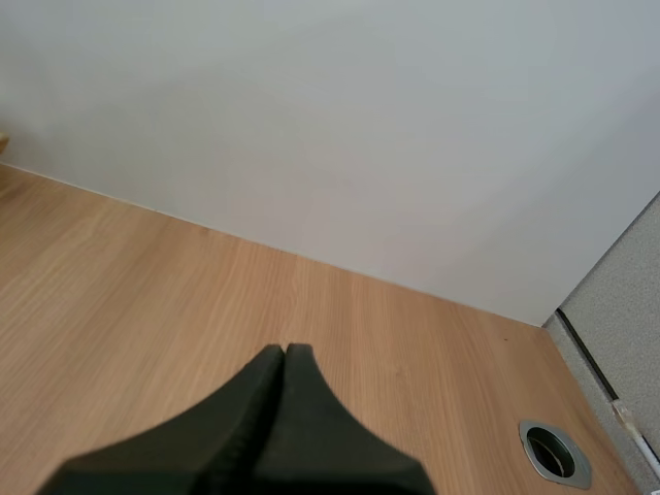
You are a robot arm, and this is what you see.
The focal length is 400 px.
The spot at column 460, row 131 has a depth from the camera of 18.2 inches.
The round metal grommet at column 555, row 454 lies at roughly 17.5 inches from the camera.
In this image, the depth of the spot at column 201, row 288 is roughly 18.0 inches.
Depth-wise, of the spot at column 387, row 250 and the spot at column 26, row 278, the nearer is the spot at column 26, row 278.
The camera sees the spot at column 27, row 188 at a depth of 19.4 inches.
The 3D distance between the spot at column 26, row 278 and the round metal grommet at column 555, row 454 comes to 23.2 inches.
